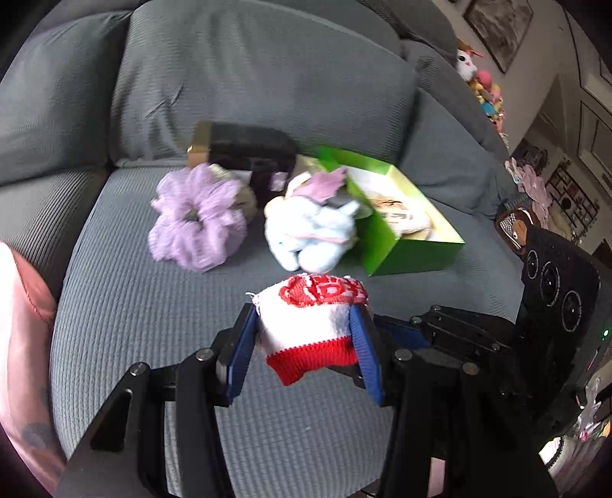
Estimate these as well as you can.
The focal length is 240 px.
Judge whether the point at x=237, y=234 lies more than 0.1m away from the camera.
Yes.
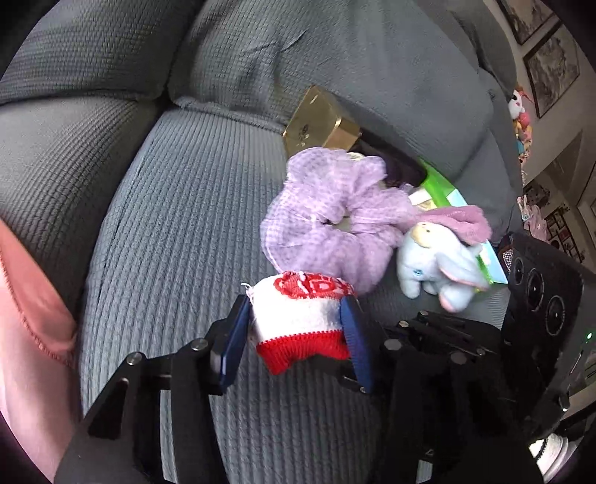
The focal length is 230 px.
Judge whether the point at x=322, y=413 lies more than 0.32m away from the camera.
No.
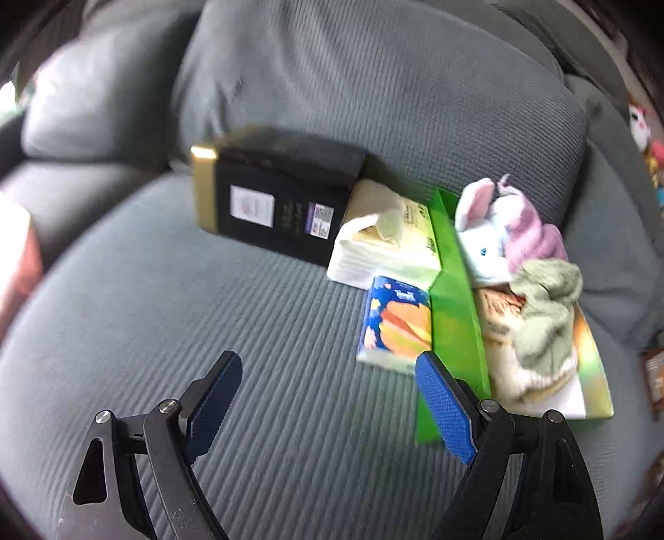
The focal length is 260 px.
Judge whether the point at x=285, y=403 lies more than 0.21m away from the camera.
No.
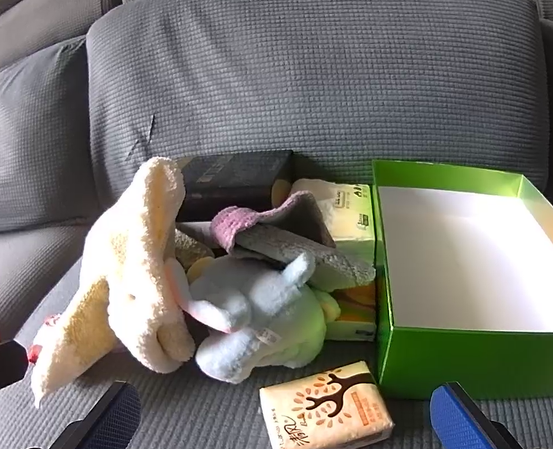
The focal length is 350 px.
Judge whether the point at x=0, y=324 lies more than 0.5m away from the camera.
No.
